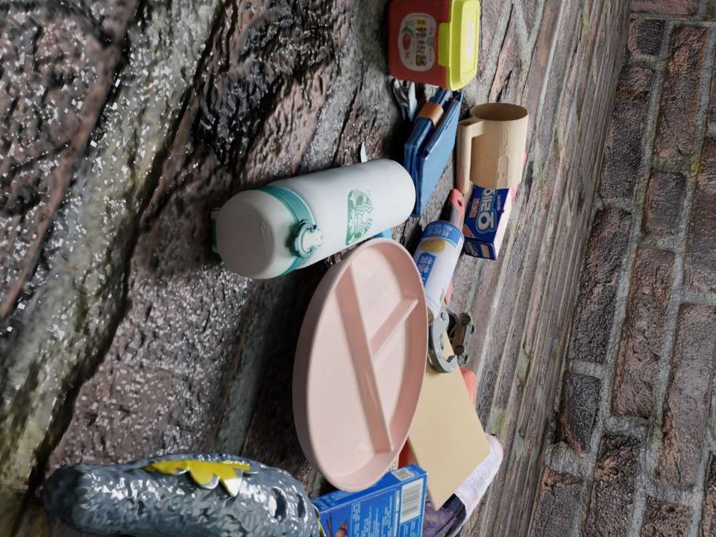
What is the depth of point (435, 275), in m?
0.795
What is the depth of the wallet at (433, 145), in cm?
78.7
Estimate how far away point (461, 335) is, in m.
1.040
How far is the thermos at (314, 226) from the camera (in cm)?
53.6
